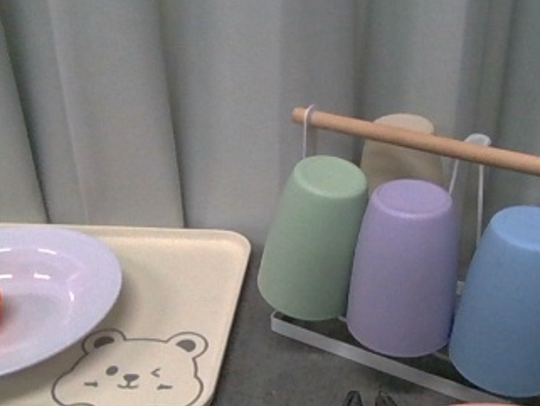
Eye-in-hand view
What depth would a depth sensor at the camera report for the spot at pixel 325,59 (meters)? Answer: 0.61
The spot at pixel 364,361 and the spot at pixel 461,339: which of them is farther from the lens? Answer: spot at pixel 364,361
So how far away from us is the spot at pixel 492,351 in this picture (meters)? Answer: 0.41
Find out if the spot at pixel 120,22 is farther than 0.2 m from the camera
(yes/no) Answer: yes
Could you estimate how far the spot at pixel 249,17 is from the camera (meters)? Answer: 0.59
